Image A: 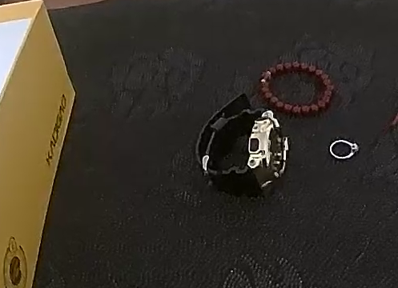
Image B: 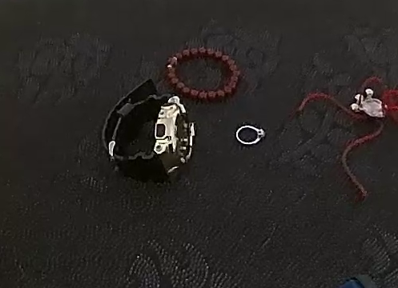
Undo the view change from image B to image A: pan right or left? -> right
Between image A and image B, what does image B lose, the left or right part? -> left
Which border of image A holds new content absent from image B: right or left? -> left
